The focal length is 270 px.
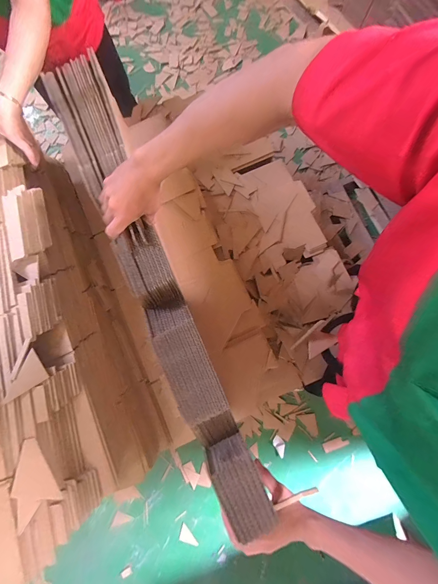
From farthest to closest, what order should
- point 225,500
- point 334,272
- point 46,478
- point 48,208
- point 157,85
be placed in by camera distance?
point 157,85 > point 334,272 > point 48,208 > point 46,478 > point 225,500

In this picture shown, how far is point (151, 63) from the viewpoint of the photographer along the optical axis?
1.832 m

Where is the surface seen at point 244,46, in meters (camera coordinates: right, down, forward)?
(0.179, -1.706, 1.843)

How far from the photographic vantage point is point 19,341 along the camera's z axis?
0.543 m

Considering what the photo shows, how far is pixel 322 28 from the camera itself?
1754 millimetres

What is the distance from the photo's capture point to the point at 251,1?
6.359ft

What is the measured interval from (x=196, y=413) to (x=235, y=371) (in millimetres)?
387

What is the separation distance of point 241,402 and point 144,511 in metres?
1.053

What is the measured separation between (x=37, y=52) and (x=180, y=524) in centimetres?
184.9

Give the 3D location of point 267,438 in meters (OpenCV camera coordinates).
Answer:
(0.250, 0.749, 1.357)

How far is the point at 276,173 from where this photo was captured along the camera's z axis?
0.956 metres

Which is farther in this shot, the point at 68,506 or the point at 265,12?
the point at 265,12

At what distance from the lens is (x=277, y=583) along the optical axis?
119.9 centimetres

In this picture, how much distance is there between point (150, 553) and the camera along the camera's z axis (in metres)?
1.269

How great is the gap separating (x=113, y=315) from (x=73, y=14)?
90.7 cm

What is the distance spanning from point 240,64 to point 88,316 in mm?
1978

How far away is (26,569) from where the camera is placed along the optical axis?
494 millimetres

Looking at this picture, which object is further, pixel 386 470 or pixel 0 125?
pixel 0 125

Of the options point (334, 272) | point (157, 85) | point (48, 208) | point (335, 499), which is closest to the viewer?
point (48, 208)

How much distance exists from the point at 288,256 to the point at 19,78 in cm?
84.4

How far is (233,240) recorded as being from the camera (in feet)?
3.001

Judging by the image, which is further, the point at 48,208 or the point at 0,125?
the point at 48,208

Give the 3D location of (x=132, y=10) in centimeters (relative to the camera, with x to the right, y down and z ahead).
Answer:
(-61.2, -200.0, 188.2)
